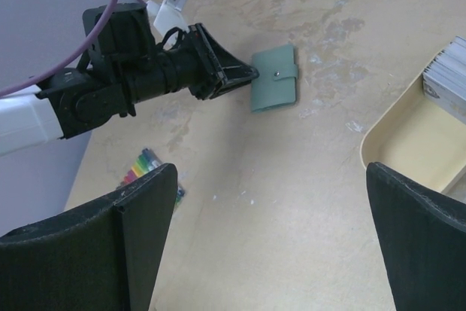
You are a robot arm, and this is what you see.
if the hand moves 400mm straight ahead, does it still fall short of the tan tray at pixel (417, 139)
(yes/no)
no
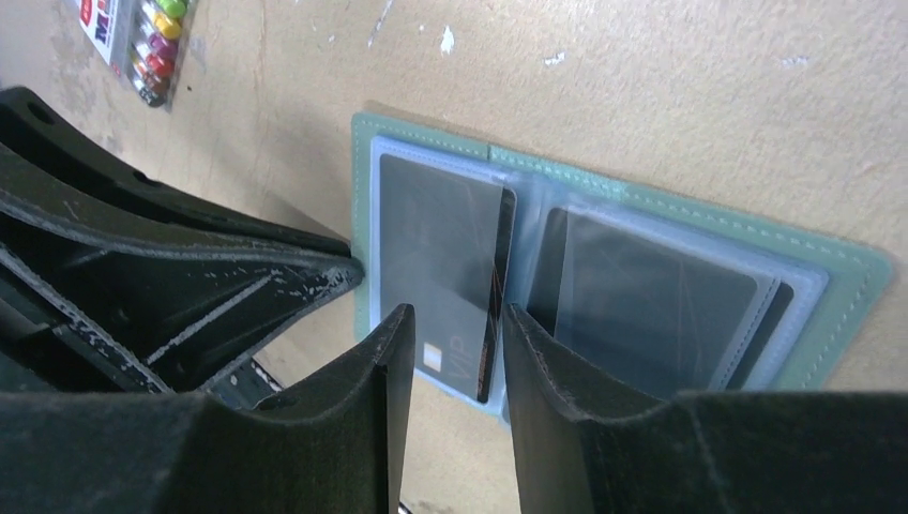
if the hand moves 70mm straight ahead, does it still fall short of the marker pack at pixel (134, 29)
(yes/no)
yes
